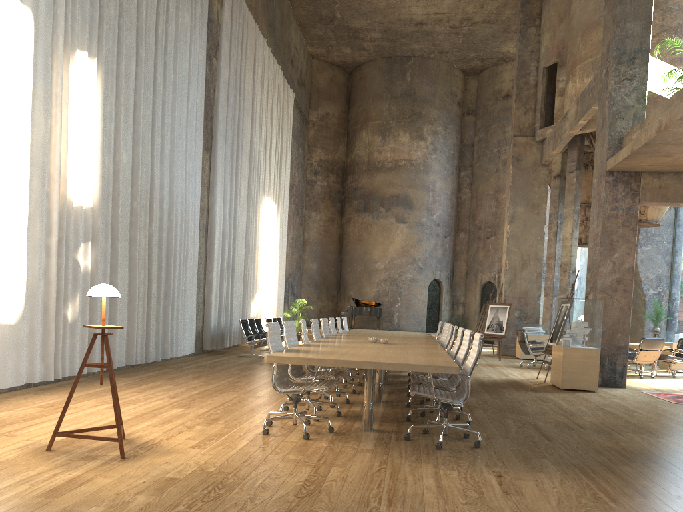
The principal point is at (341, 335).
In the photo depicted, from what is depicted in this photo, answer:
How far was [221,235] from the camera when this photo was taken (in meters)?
13.6

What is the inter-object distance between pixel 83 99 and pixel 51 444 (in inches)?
212

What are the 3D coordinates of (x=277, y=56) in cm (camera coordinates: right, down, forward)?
(-204, -896, 1881)

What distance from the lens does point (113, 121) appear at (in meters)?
8.61

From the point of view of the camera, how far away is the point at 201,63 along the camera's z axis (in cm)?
1193

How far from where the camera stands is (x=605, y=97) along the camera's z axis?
10.6 m

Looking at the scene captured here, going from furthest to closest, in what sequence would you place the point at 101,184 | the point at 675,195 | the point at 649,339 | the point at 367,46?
the point at 367,46 → the point at 649,339 → the point at 675,195 → the point at 101,184

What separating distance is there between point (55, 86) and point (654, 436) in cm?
808

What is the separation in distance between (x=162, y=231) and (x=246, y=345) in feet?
21.4

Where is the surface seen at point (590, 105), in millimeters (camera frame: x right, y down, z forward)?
(5325, -4924, 12529)

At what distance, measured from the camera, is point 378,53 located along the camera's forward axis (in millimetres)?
23681

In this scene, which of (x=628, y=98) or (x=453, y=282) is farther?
(x=453, y=282)

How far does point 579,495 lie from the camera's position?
398 cm

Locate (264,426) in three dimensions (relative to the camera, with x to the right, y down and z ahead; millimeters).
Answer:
(-701, 830, 5336)

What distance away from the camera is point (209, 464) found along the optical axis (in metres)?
4.28

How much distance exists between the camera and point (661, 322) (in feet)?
54.1

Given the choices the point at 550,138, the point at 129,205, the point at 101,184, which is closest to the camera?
the point at 101,184

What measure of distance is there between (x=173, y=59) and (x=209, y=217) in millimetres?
3554

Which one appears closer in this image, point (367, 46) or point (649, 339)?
point (649, 339)

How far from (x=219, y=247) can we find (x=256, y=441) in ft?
30.4

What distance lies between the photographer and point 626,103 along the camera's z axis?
10327 millimetres

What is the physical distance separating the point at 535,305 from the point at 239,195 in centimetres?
911

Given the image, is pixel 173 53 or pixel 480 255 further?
pixel 480 255
